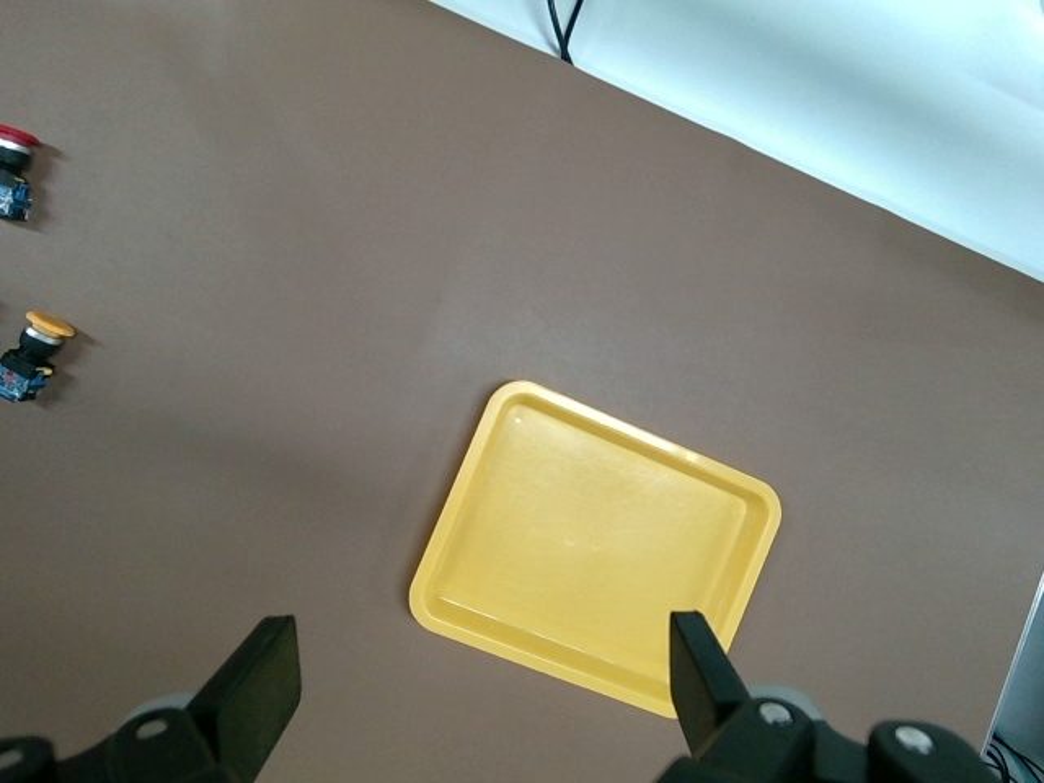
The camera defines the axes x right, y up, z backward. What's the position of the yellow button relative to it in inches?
[-16.9, 2.4, -22.0]
